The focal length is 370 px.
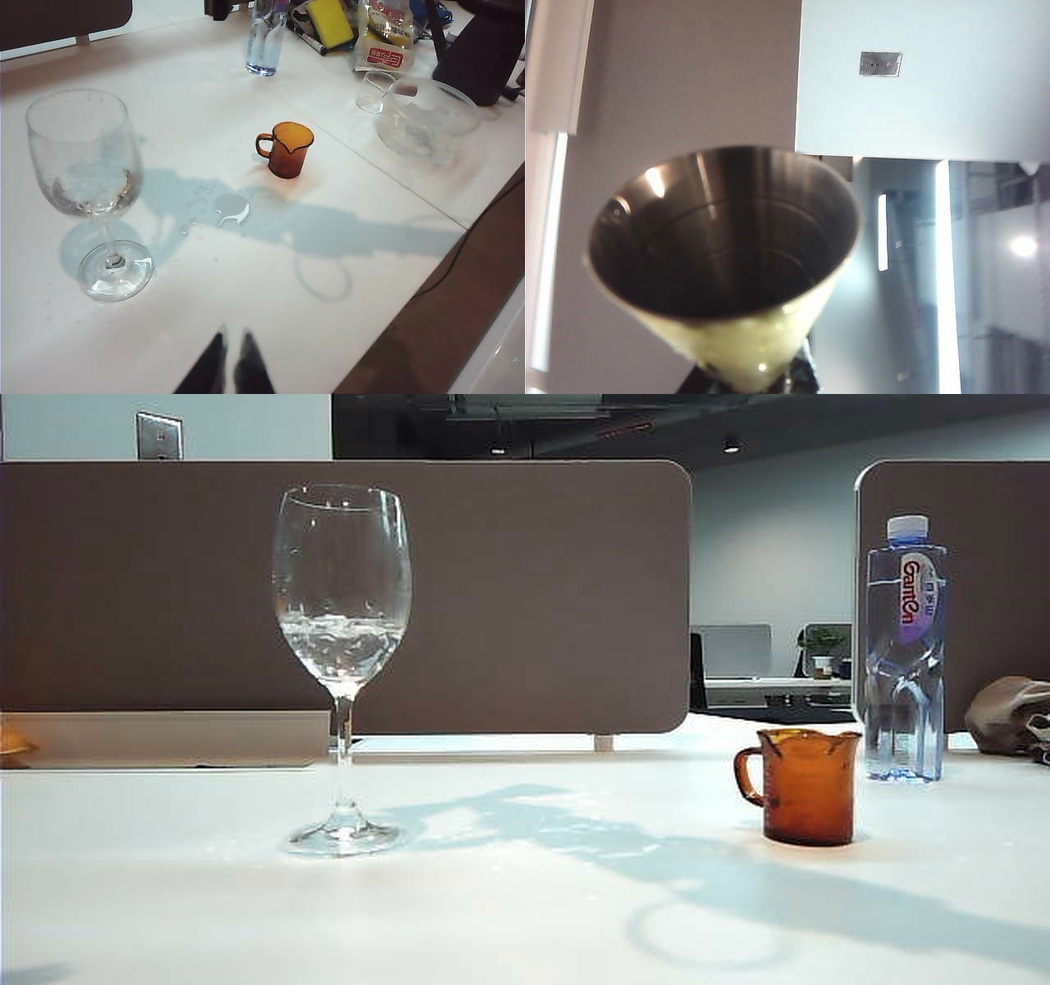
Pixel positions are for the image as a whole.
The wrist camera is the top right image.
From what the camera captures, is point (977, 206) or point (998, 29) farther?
point (977, 206)

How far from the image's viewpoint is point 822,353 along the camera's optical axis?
366.6 centimetres

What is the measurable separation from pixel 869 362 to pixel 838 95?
9.326 ft

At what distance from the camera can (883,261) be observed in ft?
12.262

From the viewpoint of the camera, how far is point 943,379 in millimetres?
3491

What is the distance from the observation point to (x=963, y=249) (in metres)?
3.377

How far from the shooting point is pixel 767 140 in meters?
0.492

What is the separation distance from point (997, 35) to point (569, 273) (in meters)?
2.006

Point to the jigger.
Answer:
(724, 264)

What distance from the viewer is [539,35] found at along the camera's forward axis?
1.567 feet

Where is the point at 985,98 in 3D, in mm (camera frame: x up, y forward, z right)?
(481, 1864, 961)

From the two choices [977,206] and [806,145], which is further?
[977,206]

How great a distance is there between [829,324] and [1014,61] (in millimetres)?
2777

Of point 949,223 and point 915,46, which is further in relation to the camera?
point 949,223

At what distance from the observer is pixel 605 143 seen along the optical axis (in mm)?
502

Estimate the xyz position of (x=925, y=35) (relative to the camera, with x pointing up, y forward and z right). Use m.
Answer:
(0.759, 1.769, 0.630)

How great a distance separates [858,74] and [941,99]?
438 mm

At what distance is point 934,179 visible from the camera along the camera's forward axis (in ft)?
12.246
